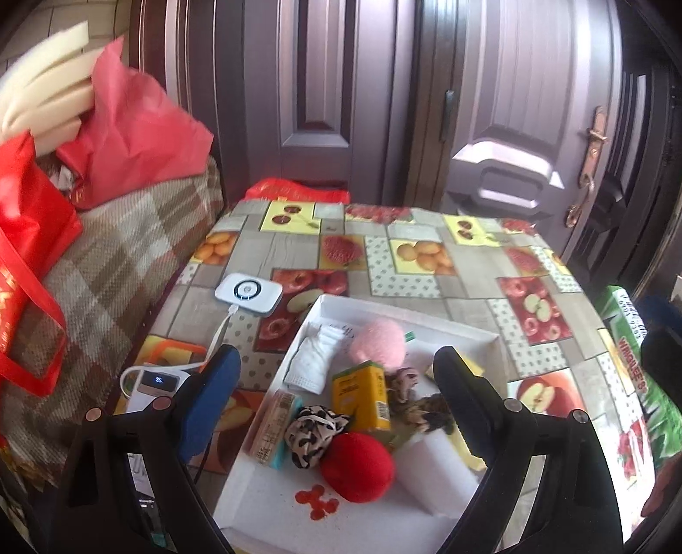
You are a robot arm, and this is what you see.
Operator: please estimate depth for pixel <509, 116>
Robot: Approximately 62.4 centimeters
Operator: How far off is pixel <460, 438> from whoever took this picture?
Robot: Approximately 20.3 centimeters
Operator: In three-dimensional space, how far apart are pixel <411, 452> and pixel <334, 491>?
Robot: Approximately 8.8 centimeters
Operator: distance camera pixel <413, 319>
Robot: Approximately 32.9 centimeters
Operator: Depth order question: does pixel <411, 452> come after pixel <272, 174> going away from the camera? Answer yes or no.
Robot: No
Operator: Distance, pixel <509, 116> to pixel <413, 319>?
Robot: Approximately 78.9 centimeters
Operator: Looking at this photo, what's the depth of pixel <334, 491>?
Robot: Approximately 19.5 centimeters
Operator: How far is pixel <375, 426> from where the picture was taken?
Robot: Approximately 20.9 centimeters
